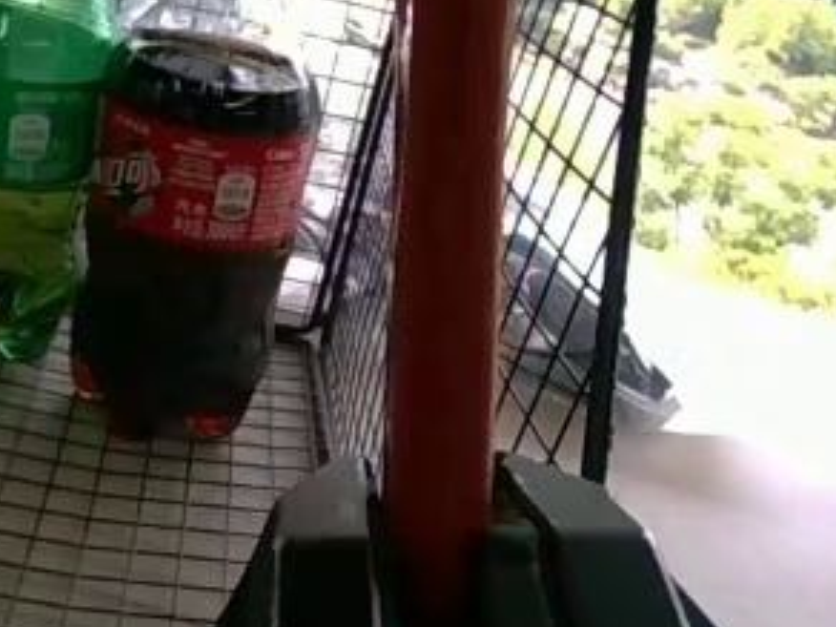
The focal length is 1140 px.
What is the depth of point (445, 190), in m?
0.079
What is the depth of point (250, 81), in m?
0.304
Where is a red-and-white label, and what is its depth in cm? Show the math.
Position in the image: (184, 187)
Endpoints: (98, 166), (298, 199)
Size in pixels = sqrt((298 - 98)^2 + (199 - 166)^2) = 203 px
Actual size: about 5.7 cm
Distance = focal length * actual size / size in pixels = 1140 * 5.7 / 203 = 32.0 cm
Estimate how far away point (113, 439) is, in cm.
34.7
